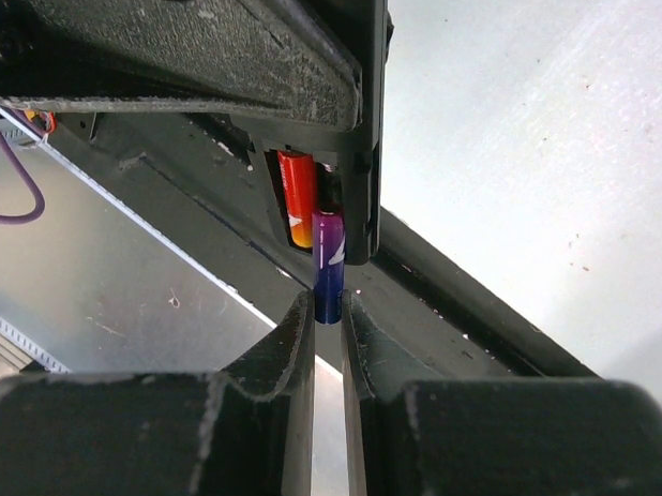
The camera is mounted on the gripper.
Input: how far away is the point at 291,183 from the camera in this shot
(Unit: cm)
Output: 11.7
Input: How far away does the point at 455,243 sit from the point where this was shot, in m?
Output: 0.295
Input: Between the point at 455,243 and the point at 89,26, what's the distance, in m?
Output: 0.256
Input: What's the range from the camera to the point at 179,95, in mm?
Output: 86
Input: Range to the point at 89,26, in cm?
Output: 8.2
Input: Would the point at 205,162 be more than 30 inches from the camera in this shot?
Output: no
